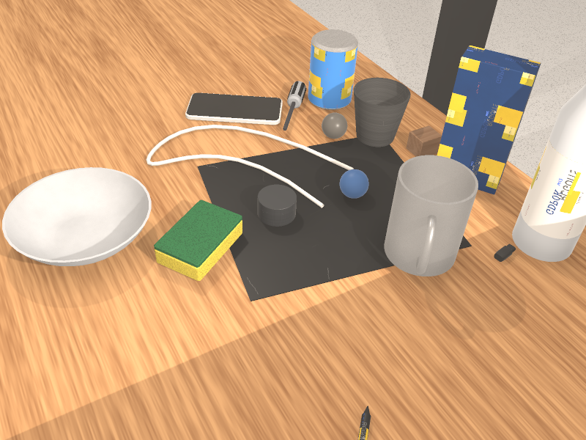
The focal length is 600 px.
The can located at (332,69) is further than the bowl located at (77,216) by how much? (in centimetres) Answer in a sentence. I'd say 16.8 centimetres.
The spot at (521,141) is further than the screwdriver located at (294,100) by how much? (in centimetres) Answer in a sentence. I'd say 126.2 centimetres.
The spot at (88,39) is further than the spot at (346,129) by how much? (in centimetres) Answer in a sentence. I'd say 22.9 centimetres.
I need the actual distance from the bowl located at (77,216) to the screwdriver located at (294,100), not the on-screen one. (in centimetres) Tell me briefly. About 39.8 centimetres.
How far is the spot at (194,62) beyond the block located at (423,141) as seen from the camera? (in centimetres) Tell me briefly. 21.7 centimetres.
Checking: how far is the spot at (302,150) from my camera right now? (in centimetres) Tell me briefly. 90.2 centimetres.
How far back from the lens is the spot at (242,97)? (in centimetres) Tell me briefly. Around 99.6 centimetres.
